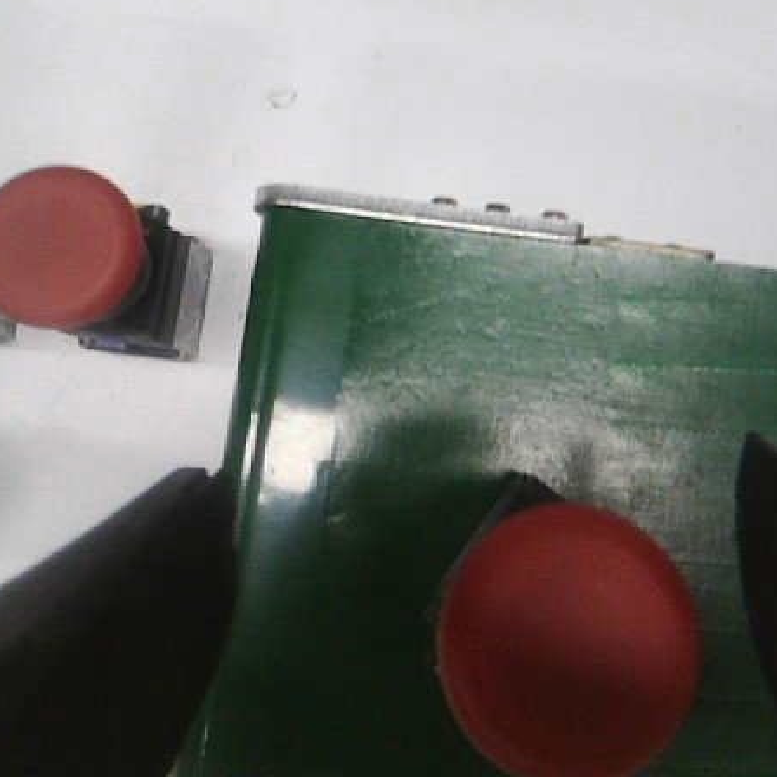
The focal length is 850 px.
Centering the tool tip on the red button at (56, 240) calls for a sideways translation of 9.7 cm to the left.
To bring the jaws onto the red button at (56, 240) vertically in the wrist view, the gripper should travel 2.0 cm up.
